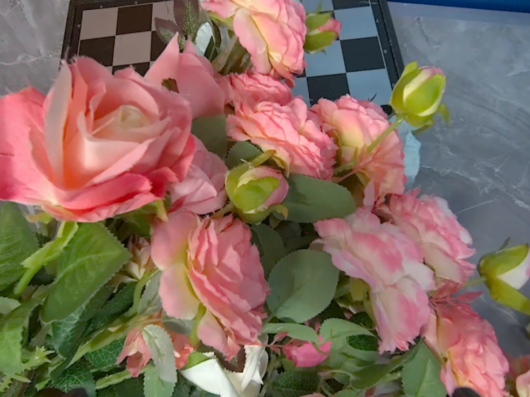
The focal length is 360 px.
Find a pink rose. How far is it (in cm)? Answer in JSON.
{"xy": [87, 151], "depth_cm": 12.1}
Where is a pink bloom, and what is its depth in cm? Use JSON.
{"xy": [372, 250], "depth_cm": 18.3}
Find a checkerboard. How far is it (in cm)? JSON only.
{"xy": [109, 29], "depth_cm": 35.7}
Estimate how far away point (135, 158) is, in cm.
12.5
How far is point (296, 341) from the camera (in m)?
0.237
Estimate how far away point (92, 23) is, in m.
0.360
